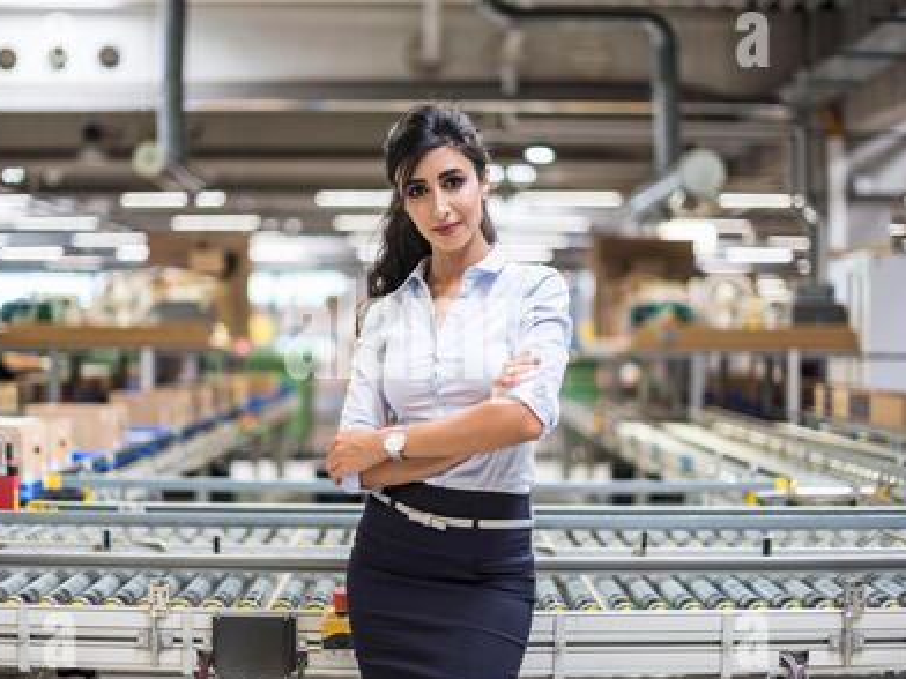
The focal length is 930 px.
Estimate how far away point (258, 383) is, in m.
8.273
